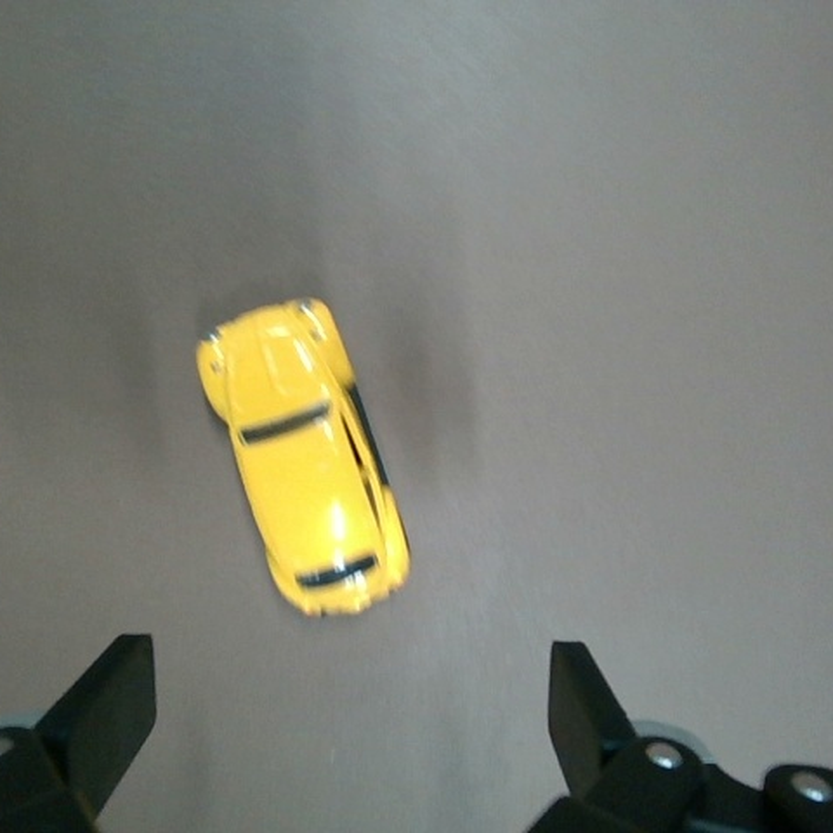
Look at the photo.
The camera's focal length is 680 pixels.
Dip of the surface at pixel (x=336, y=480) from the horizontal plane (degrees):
7
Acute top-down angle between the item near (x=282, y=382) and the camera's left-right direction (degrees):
70
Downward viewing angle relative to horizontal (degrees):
84
